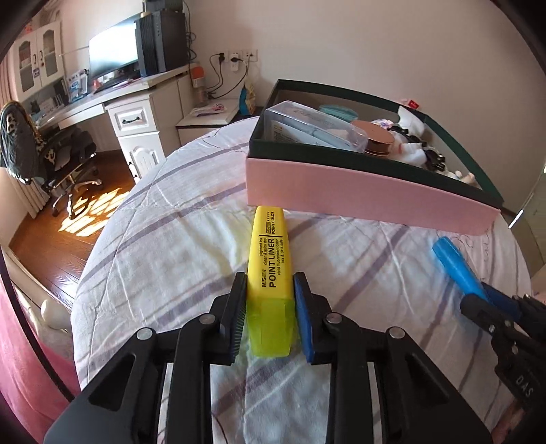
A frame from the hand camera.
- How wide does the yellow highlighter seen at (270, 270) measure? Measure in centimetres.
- approx. 2.4 centimetres
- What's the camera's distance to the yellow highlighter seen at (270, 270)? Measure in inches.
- approx. 4.3 inches
